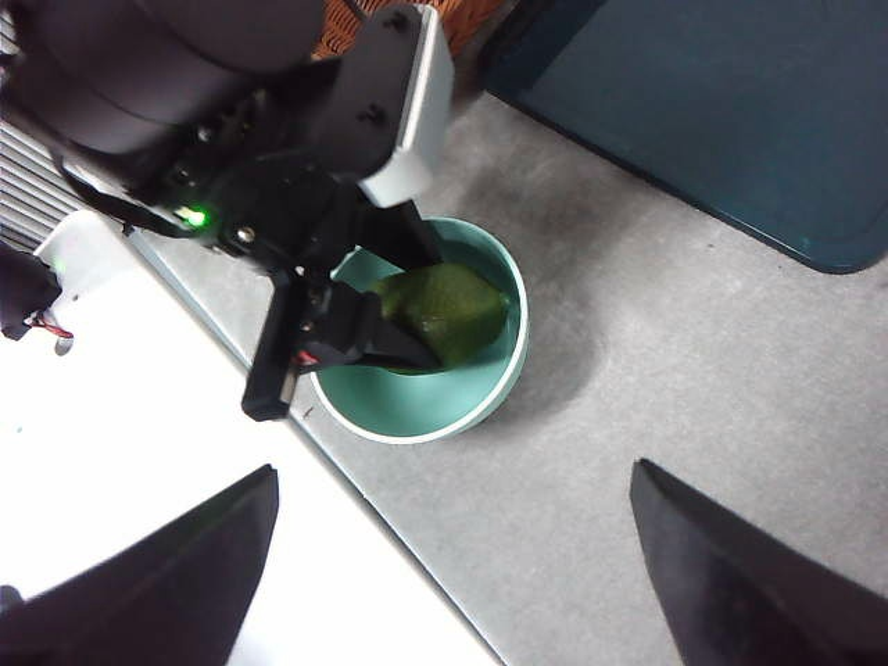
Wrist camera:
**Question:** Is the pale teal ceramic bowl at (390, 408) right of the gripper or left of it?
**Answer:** left

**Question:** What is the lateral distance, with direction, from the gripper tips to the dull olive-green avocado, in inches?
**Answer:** left by 0.3 inches

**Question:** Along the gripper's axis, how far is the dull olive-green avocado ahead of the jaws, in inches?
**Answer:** 6.9 inches

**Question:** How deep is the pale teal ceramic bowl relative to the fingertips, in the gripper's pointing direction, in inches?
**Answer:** 7.8 inches

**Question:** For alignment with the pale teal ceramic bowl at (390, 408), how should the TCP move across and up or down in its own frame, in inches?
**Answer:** left by 1.4 inches and down by 3.6 inches

